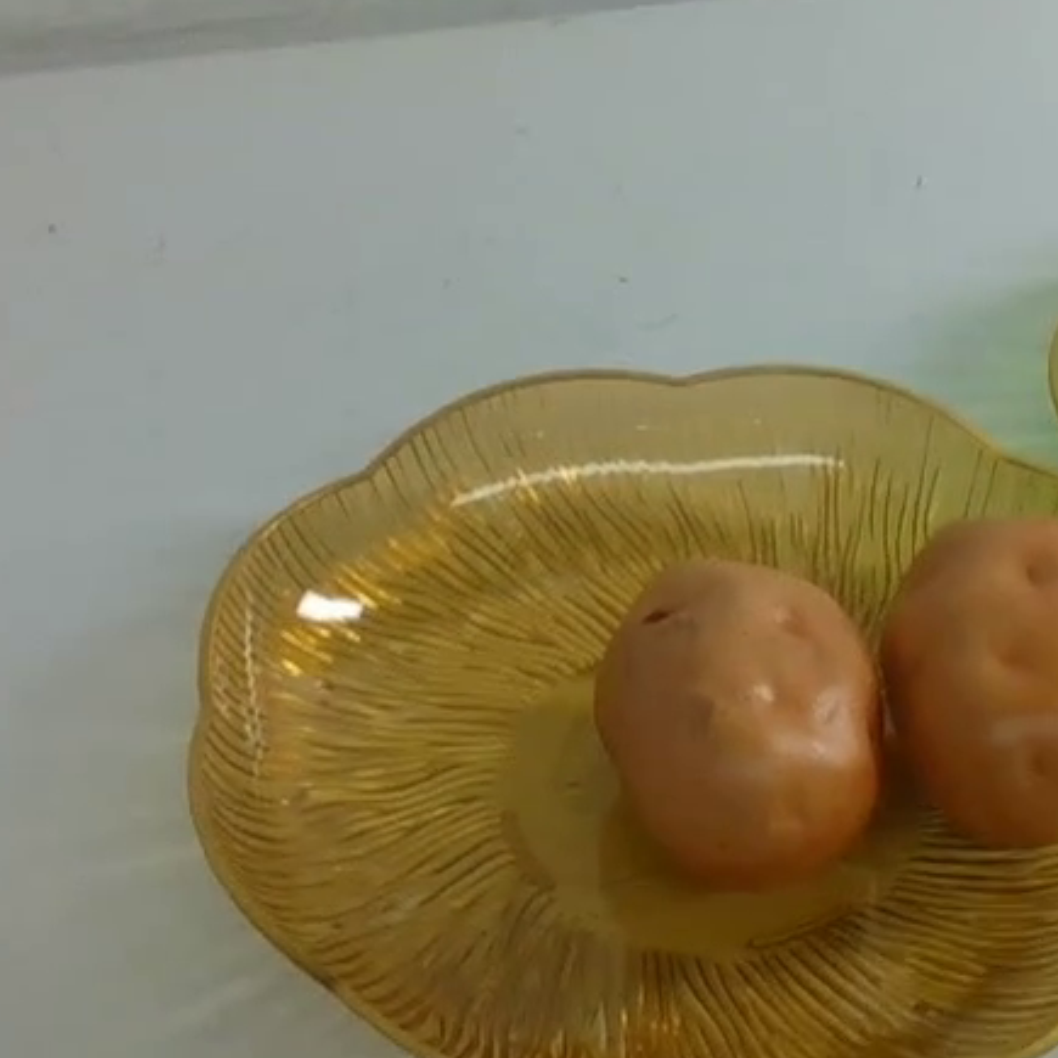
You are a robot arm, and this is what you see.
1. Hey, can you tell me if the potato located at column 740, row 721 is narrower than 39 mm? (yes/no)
no
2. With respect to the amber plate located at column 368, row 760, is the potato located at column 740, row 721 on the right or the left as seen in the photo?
right
